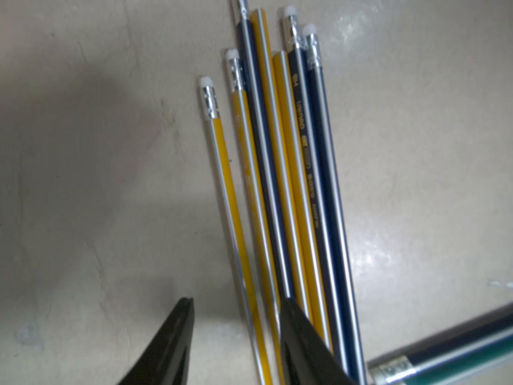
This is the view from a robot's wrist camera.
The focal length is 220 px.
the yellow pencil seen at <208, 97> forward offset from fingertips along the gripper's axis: 45 mm
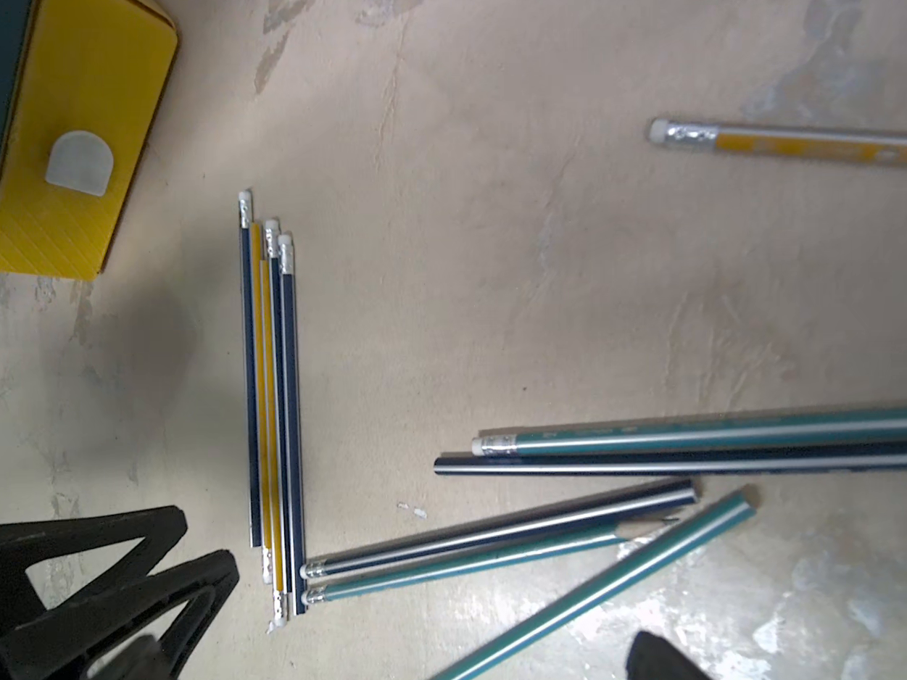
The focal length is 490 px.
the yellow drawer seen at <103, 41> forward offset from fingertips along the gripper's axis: 272 mm
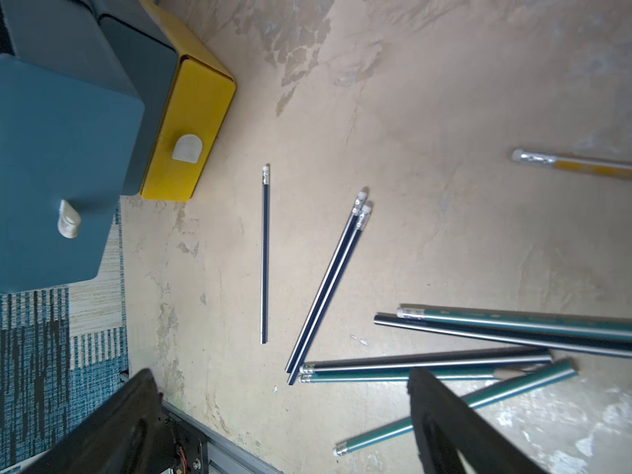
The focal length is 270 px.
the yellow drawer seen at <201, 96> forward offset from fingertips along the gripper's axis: 290 mm
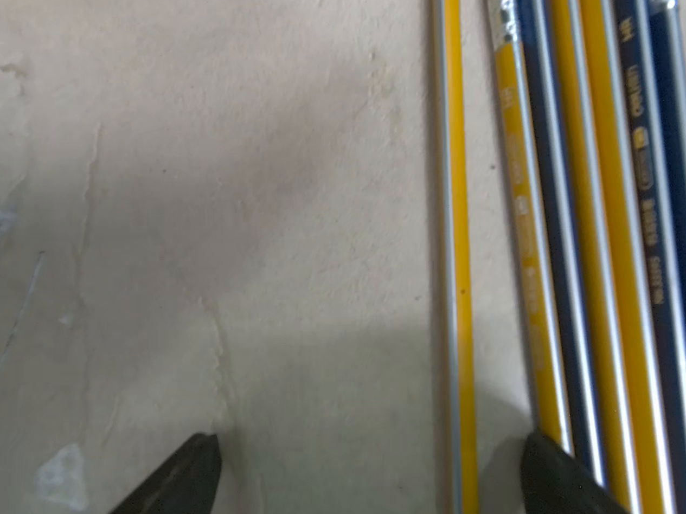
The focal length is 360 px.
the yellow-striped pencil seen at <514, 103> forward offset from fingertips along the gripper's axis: 37 mm
